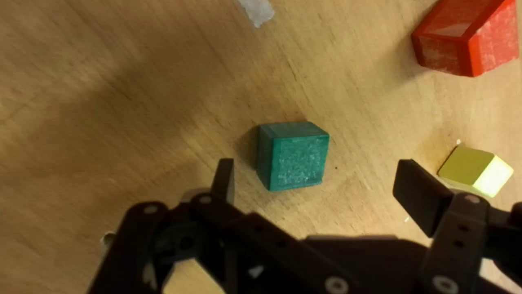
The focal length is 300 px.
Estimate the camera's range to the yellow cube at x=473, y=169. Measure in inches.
8.6 inches
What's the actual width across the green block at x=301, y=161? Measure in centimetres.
4.1 centimetres
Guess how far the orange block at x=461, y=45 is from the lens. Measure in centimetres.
16.0 centimetres
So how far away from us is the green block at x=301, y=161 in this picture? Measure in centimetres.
16.5 centimetres
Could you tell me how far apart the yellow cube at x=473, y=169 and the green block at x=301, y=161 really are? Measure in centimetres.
14.3 centimetres
